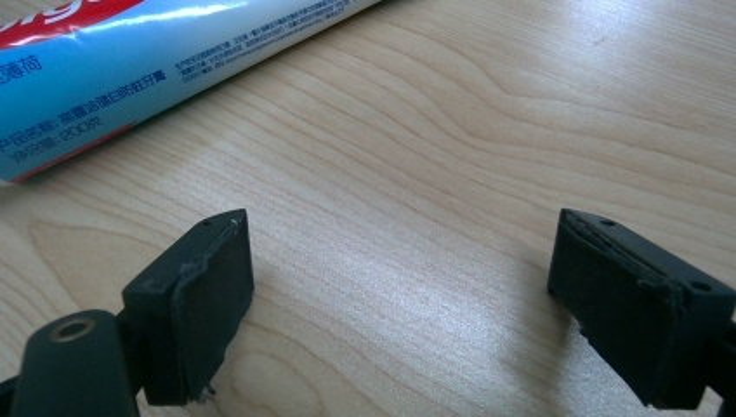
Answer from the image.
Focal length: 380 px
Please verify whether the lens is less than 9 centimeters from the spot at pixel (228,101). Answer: no
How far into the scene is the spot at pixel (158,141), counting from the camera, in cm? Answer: About 12.8 centimeters.
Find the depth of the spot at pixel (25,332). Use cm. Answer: It's about 9.9 centimeters away.
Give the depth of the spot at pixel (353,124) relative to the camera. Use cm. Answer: 13.1 centimeters, roughly.
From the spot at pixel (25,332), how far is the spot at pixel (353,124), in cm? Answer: Estimated: 11.0 centimeters.
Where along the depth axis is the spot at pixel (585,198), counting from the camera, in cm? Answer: It's 11.6 centimeters away.
